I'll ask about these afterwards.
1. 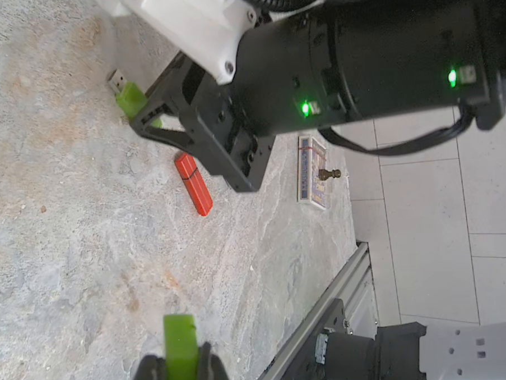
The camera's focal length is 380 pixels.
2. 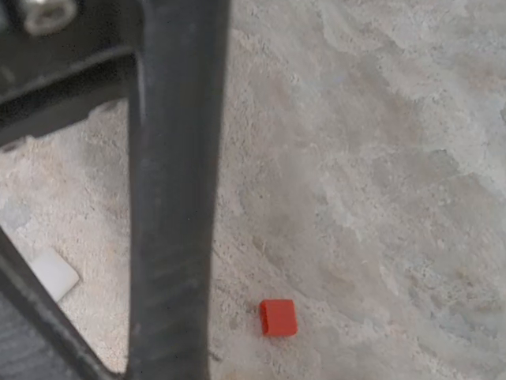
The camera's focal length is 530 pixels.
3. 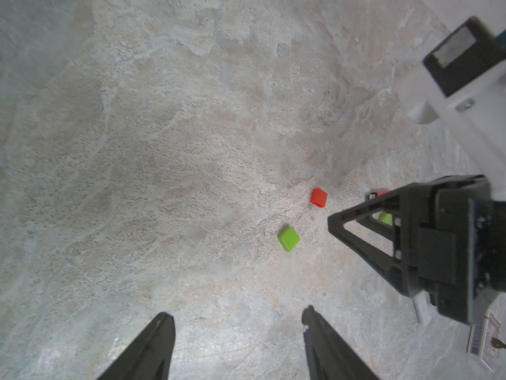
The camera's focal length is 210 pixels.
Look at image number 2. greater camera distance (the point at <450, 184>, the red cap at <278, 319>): the point at <450, 184>
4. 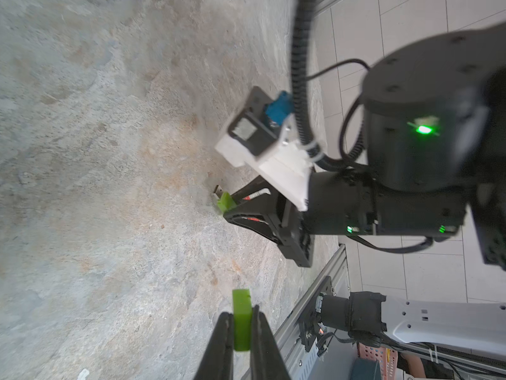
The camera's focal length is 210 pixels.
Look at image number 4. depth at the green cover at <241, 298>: 96 mm
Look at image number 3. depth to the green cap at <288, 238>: 208 mm
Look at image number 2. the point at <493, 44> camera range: 446 mm
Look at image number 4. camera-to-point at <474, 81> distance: 106 mm
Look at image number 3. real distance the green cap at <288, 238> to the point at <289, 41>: 198 mm
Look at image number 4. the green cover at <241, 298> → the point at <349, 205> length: 125 mm
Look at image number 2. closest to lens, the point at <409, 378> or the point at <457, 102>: the point at <409, 378>
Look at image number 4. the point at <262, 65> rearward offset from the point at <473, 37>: 263 mm
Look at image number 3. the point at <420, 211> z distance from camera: 143 mm
